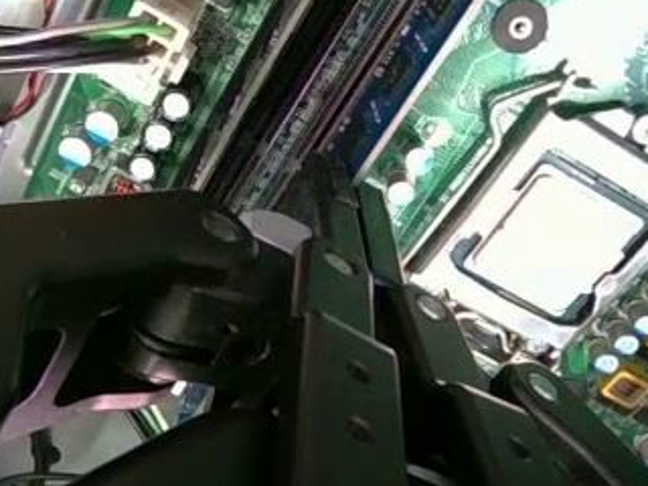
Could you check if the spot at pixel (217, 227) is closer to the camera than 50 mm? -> No.
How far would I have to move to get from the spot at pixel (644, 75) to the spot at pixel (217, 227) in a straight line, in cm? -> About 11.4 cm, straight-line.
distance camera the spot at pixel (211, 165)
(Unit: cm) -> I'd say 17.7 cm.
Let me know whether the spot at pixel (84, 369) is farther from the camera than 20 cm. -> No.
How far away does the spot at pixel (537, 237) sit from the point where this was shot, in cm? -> Depth: 19.7 cm.
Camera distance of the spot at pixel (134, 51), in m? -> 0.152 m.
